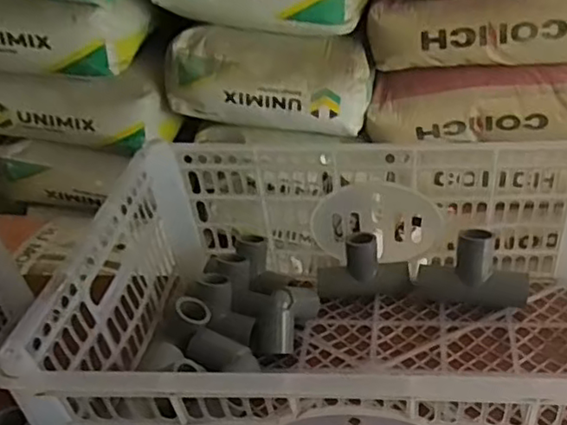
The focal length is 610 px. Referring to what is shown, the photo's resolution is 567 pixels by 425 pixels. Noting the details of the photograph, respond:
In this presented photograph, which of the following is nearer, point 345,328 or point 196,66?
point 345,328

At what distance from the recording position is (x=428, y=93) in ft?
3.511

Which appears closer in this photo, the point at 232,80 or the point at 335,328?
the point at 335,328

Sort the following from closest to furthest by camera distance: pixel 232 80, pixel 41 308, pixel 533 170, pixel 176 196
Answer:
pixel 41 308 < pixel 533 170 < pixel 176 196 < pixel 232 80

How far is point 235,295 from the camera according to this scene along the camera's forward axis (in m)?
0.554

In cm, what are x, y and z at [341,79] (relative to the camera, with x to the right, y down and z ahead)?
(10.5, -21.4, 107.4)

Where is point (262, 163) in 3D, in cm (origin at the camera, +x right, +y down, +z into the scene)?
(-1.4, -3.9, 55.8)

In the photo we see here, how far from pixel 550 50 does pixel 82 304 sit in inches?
33.75

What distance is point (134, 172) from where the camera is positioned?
20.79 inches

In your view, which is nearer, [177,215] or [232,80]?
[177,215]

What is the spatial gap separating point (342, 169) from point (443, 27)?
45.4 centimetres

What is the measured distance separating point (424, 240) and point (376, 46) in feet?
2.009

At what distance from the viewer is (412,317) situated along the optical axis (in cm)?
54.4

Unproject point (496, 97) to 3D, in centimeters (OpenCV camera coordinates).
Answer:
(36.2, -19.0, 103.7)

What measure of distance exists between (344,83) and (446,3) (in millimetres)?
202

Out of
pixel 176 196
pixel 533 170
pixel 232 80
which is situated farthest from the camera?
pixel 232 80

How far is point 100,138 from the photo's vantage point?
1.175 metres

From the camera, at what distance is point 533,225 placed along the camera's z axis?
21.17 inches

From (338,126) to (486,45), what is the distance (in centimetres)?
27.5

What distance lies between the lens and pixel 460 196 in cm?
53.4

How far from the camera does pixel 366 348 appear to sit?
518 mm

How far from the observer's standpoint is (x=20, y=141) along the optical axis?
122.4cm

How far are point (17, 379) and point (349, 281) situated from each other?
309 millimetres
